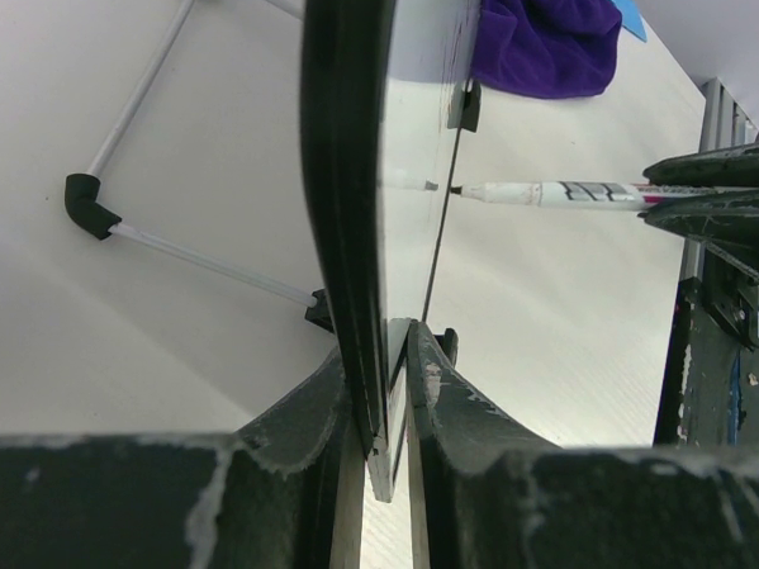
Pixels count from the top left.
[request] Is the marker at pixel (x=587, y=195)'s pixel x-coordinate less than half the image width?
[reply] no
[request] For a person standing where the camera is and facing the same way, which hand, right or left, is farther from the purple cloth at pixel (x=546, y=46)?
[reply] left
